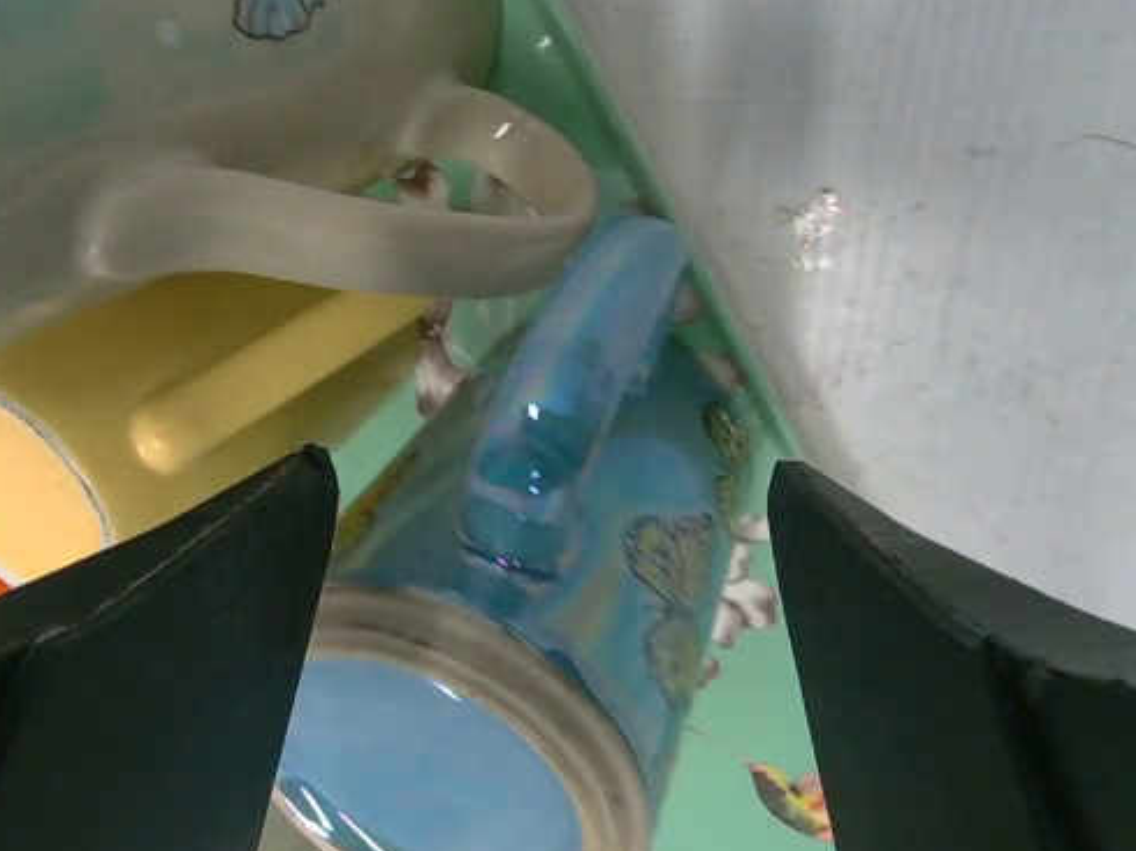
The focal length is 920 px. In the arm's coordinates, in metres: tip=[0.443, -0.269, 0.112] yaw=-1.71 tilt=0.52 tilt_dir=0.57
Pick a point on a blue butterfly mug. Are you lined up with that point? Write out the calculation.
Blue butterfly mug: pixel (559, 620)
Going straight down, the gripper lands at: (546, 479)
Gap right in the picture ≈ 0.005 m
Gap up in the picture ≈ -0.022 m
Picture right, in the arm's axes = (cos(yaw), sin(yaw)) = (cos(-1.71), sin(-1.71)) = (-0.139, -0.990)
Picture up, in the arm's axes = (-sin(yaw), cos(yaw)) = (0.990, -0.139)
Move = gap right × picture right + gap up × picture up = 0.005 × (-0.139, -0.990) + (-0.022) × (0.990, -0.139) = (-0.022, -0.002) m
New position = tip + move = (0.443, -0.269) + (-0.022, -0.002) = (0.421, -0.271) m
Distance to move = √((-0.022)² + (-0.002)²) = 0.022 m
Lined up (within 0.02 m)? 0.022 ≥ 0.02, so no
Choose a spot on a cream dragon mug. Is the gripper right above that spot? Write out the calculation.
Cream dragon mug: pixel (119, 17)
Going straight down, the gripper lands at: (546, 479)
Gap right in the picture ≈ -0.052 m
Gap up in the picture ≈ 0.071 m
Picture right, in the arm's axes = (cos(yaw), sin(yaw)) = (cos(-1.71), sin(-1.71)) = (-0.139, -0.990)
Picture up, in the arm's axes = (-sin(yaw), cos(yaw)) = (0.990, -0.139)
Move = gap right × picture right + gap up × picture up = -0.052 × (-0.139, -0.990) + 0.071 × (0.990, -0.139) = (0.078, 0.042) m
New position = tip + move = (0.443, -0.269) + (0.078, 0.042) = (0.521, -0.227) m
Distance to move = √(0.078² + 0.042²) = 0.089 m
Lined up (within 0.02 m)? 0.089 ≥ 0.02, so no
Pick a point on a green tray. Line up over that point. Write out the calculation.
Green tray: pixel (768, 747)
Going straight down, the gripper lands at: (546, 479)
Gap right in the picture ≈ 0.035 m
Gap up in the picture ≈ -0.159 m
Picture right, in the arm's axes = (cos(yaw), sin(yaw)) = (cos(-1.71), sin(-1.71)) = (-0.139, -0.990)
Picture up, in the arm's axes = (-sin(yaw), cos(yaw)) = (0.990, -0.139)
Move = gap right × picture right + gap up × picture up = 0.035 × (-0.139, -0.990) + (-0.159) × (0.990, -0.139) = (-0.162, -0.013) m
New position = tip + move = (0.443, -0.269) + (-0.162, -0.013) = (0.281, -0.282) m
Distance to move = √((-0.162)² + (-0.013)²) = 0.163 m
Lined up before the move (within 0.02 m)? 0.163 ≥ 0.02, so no
